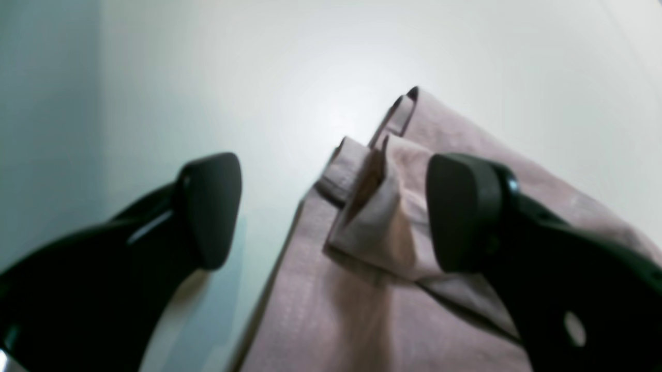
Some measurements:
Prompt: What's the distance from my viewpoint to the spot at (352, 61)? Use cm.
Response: 17.4

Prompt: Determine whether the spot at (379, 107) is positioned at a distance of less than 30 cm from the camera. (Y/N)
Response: Y

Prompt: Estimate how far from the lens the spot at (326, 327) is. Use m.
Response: 0.128

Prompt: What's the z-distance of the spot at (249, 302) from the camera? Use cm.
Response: 12.6

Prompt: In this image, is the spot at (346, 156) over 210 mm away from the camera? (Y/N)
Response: N

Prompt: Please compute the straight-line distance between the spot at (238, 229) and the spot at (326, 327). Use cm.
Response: 6.1

